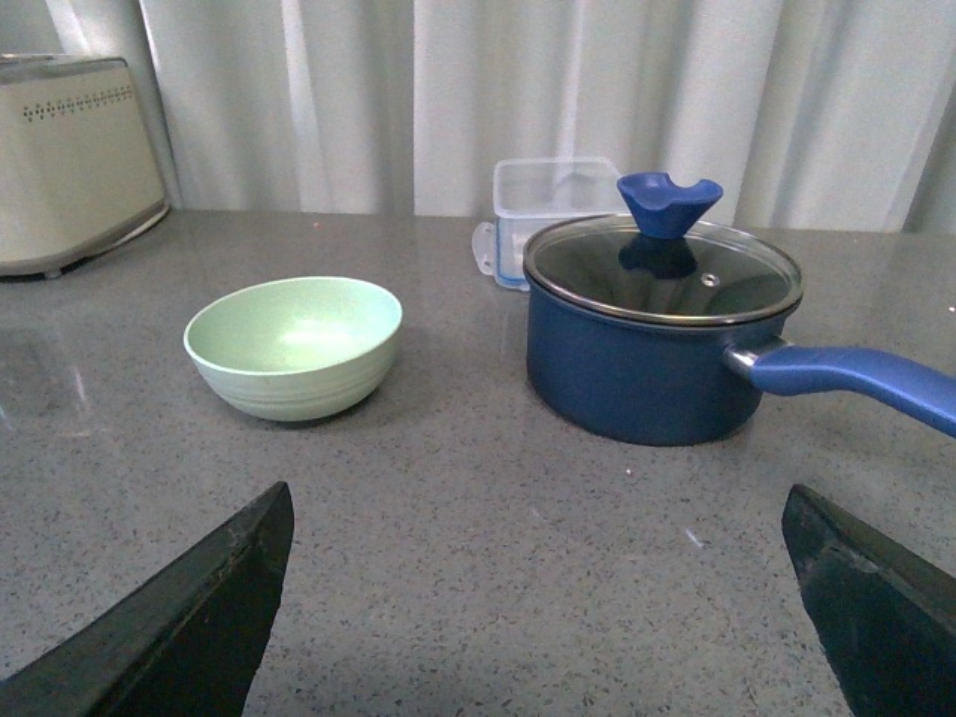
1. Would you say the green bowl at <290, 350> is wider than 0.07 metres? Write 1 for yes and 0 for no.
1
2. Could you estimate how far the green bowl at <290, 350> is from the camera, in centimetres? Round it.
42 centimetres
